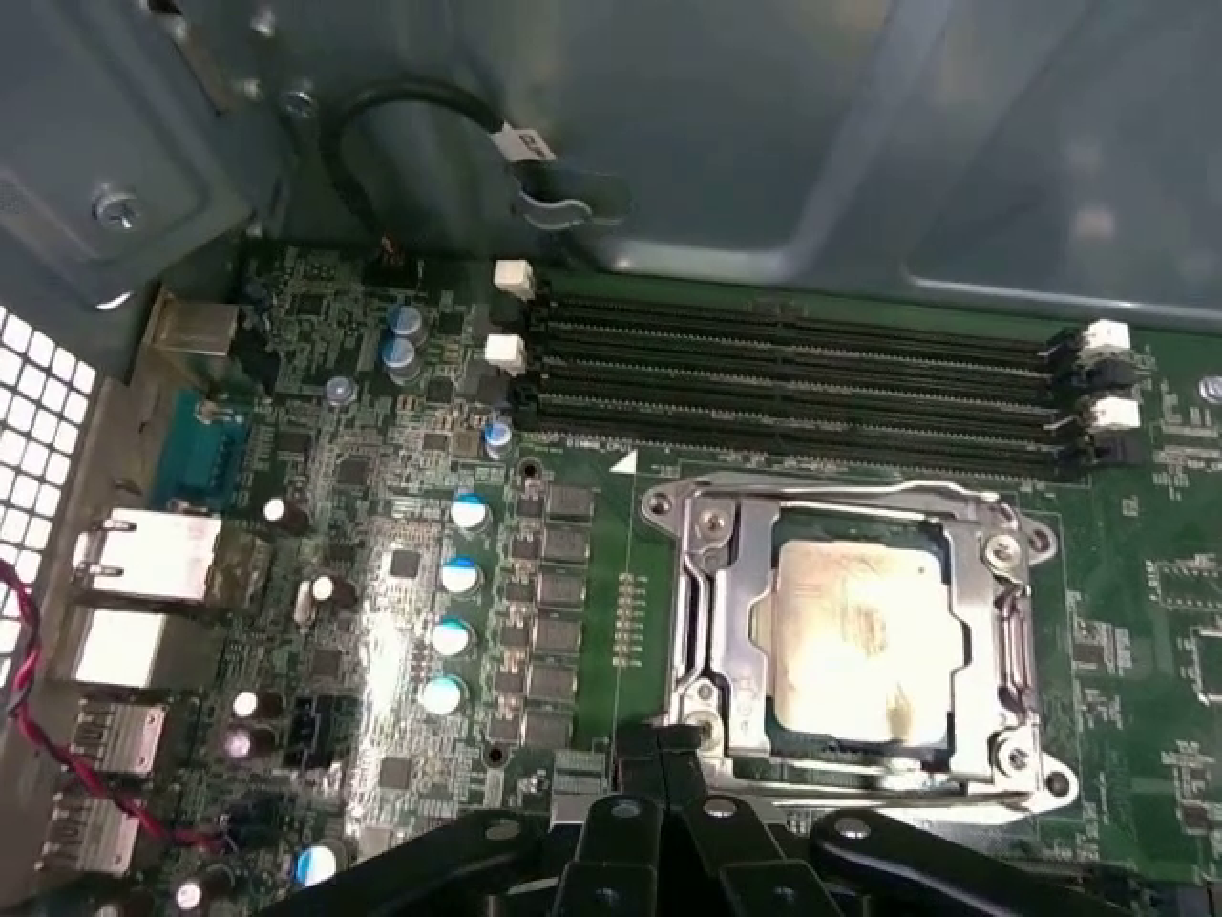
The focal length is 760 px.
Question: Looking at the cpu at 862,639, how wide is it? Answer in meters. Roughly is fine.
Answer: 0.05 m.

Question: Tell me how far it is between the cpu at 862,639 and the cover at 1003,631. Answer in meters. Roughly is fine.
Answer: 0.03 m.

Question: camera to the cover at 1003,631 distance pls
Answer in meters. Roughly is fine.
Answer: 0.17 m.

